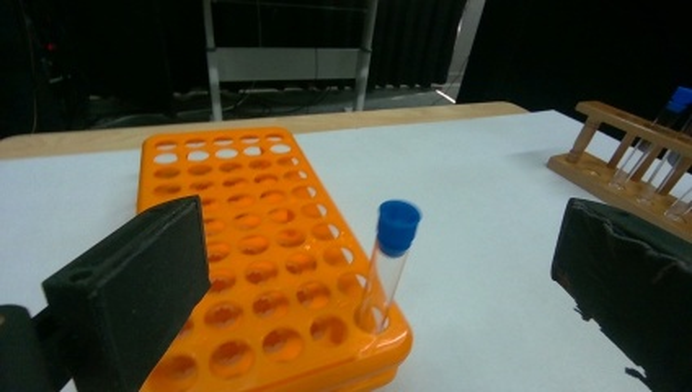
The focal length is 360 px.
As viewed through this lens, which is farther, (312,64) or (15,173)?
(312,64)

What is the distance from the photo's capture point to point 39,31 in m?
1.486

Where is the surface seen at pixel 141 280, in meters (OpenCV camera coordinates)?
(-0.037, 0.015, 0.064)

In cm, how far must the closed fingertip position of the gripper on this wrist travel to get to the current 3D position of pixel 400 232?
2.4

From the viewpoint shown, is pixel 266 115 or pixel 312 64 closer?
pixel 312 64

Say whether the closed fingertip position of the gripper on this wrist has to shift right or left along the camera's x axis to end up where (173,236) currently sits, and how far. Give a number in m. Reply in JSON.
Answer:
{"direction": "left", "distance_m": 0.046}

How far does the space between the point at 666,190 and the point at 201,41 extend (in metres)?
2.071

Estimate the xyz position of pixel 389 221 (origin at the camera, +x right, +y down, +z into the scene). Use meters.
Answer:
(0.016, 0.009, 0.135)

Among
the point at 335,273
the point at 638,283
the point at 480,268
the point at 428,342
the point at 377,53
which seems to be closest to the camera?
the point at 638,283

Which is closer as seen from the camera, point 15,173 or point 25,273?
point 25,273

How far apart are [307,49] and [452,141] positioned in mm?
1422

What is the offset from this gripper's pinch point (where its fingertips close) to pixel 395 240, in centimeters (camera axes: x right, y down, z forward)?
(1.0, 1.0, 2.3)

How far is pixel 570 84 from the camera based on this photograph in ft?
3.753

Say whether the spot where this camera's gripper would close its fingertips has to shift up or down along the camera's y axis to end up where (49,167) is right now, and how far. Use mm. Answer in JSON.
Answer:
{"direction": "up", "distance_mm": 35}

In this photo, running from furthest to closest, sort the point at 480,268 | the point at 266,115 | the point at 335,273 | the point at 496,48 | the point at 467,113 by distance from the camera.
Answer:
the point at 266,115 → the point at 496,48 → the point at 467,113 → the point at 480,268 → the point at 335,273

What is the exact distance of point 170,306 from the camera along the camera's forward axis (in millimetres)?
72

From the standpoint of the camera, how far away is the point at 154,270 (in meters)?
0.067

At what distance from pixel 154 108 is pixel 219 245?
1.627 meters

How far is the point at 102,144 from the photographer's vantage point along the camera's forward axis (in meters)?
0.402

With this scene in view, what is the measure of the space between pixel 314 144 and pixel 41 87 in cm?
124.0

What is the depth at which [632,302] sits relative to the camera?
0.218 ft

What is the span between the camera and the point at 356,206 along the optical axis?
1.094ft

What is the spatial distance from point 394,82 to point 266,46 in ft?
3.174

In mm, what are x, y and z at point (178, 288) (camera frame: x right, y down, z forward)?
(-36, 20, 75)

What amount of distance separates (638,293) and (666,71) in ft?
3.901

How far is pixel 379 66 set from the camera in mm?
2362

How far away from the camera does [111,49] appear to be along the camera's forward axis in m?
1.500
